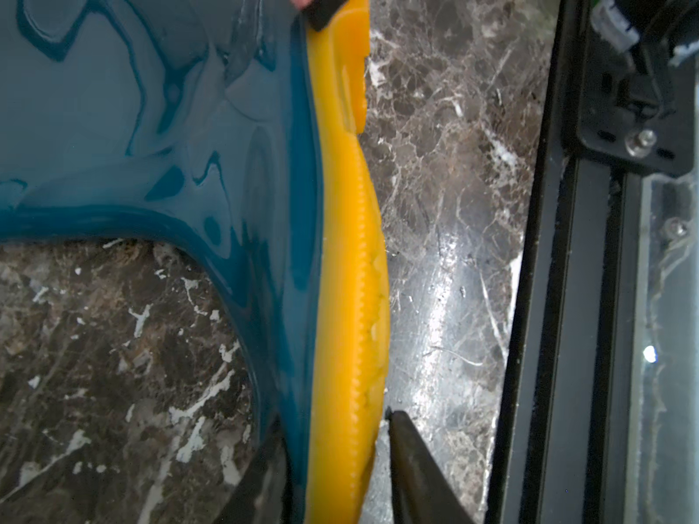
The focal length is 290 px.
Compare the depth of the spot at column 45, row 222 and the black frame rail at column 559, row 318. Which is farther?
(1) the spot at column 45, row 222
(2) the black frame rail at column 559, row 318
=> 2
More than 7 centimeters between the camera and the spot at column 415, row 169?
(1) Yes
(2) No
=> 1
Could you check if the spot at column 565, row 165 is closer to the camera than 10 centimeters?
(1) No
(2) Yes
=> 1
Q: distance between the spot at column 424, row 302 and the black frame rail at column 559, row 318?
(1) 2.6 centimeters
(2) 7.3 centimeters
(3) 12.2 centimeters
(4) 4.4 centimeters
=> 2
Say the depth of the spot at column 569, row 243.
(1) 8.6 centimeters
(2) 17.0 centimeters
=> 2
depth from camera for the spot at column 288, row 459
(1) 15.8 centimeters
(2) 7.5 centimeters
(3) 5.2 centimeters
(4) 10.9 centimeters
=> 2
